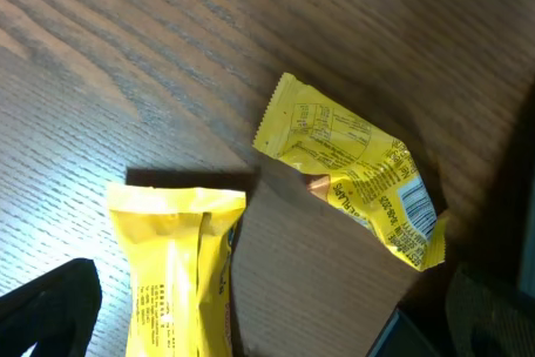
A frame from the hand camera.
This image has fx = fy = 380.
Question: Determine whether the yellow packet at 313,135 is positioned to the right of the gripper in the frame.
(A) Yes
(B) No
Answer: A

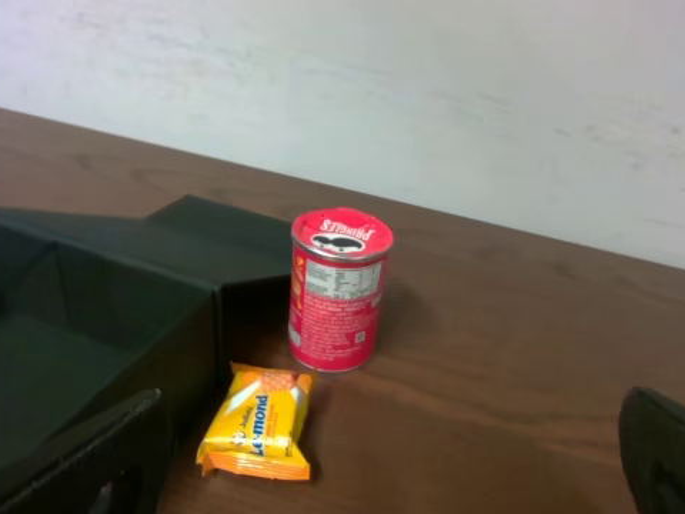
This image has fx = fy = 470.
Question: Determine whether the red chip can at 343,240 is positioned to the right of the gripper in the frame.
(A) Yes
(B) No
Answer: B

